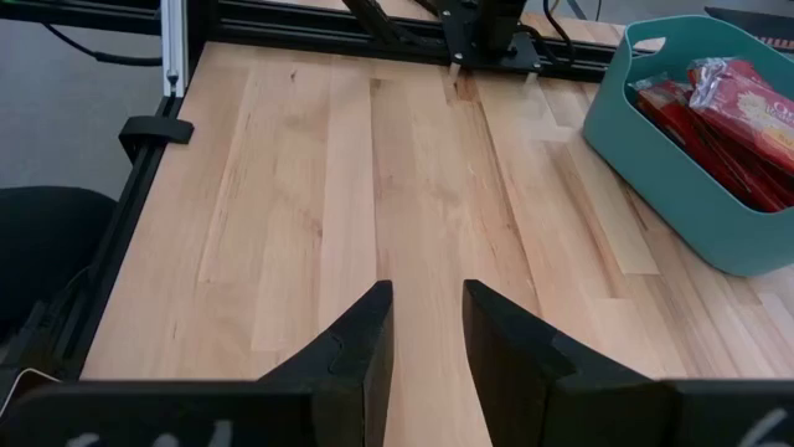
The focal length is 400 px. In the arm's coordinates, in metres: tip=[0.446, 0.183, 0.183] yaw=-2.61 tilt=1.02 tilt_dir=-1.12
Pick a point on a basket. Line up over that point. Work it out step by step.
Basket: pixel (695, 211)
Spot straight below the gripper: (369, 434)
Gap right in the picture: about 0.301 m
Gap up in the picture: about 0.191 m
Picture right, in the arm's axes = (cos(yaw), sin(yaw)) = (cos(-2.61), sin(-2.61)) = (-0.862, -0.507)
Picture up, in the arm's axes = (-sin(yaw), cos(yaw)) = (0.507, -0.862)
Move = gap right * picture right + gap up * picture up = 0.301 * (-0.862, -0.507) + 0.191 * (0.507, -0.862) = (-0.163, -0.317) m
New position = tip + move = (0.446, 0.183) + (-0.163, -0.317) = (0.283, -0.134) m
Length of the move = sqrt((-0.163)^2 + (-0.317)^2) = 0.356 m
Lined up already (within 0.02 m)? 0.356 >= 0.02, so no
